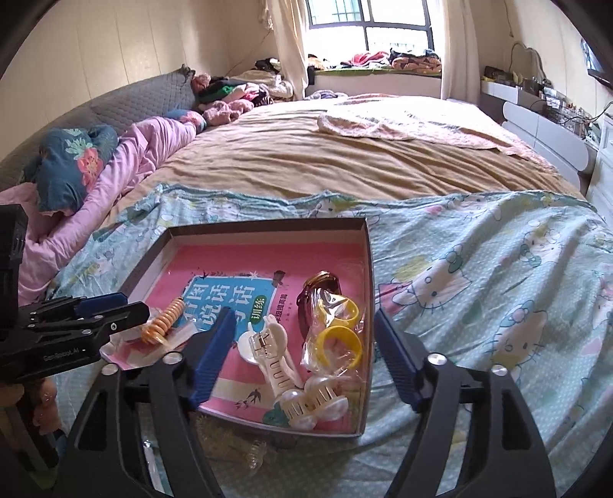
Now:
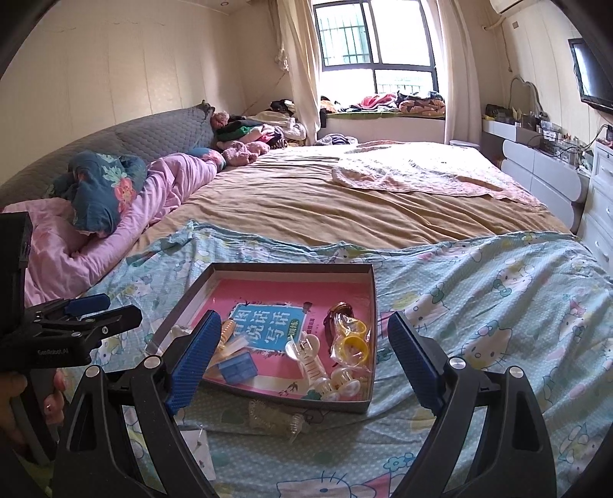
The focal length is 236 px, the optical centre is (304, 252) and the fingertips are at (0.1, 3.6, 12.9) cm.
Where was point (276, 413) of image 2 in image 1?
[231, 436]
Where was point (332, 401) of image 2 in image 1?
[305, 431]
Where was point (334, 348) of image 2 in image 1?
[308, 346]
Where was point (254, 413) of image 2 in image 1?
[203, 431]
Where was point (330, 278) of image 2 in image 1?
[310, 237]
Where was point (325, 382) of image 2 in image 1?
[295, 399]
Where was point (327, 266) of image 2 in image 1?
[306, 221]
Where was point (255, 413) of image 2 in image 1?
[205, 431]
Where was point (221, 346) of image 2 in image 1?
[161, 337]
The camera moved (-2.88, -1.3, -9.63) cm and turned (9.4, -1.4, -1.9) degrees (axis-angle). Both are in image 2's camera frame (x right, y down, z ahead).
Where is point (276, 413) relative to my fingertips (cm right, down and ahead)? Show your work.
In image 1: (231, 436)
Lens distortion: too large to triangulate
Estimated depth ≈ 20.1 cm
Right of the camera ≈ -2.9 cm
Down from the camera ≈ 16.7 cm
From the fingertips = (right, down, depth) - fingertips = (-2.9, 16.7, 20.1) - (0.1, 3.6, 12.9) = (-3.0, 13.1, 7.2) cm
Between the fingers? no
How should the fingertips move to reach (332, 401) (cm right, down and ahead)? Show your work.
In image 1: (305, 431)
Lens distortion: noticeable, but triangulation still works here
Without the rotation = (305, 431) rotated by (-9.4, 1.4, 1.9) degrees = (304, 501)
Parallax in y = 501 - 401 = 100 px
Pixels from centre = 501 - 252 = 249 px
Depth = (focal length × move down - pixels from centre × move ahead) / parallax = (236 × (-1.3) - 249 × (-9.63)) / 100 = (-306.8 - (-2397.87)) / 100 = 2091.07 / 100 = 20.9 cm
Right of the camera ≈ 2.9 cm
Down from the camera ≈ 15.6 cm
From the fingertips = (right, down, depth) - fingertips = (2.9, 15.6, 20.9) - (0.1, 3.6, 12.9) = (2.8, 12.0, 8.0) cm
Between the fingers? no
